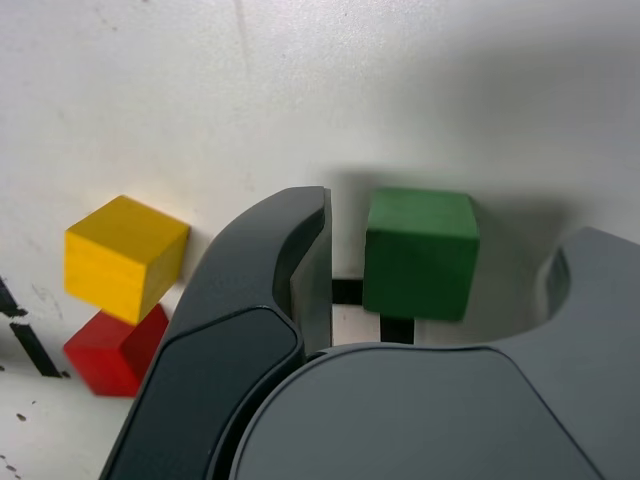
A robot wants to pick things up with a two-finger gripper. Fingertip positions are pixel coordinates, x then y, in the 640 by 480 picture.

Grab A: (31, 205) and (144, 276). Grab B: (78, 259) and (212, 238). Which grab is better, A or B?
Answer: B

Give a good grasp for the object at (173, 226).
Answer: [[83, 205], [193, 287]]

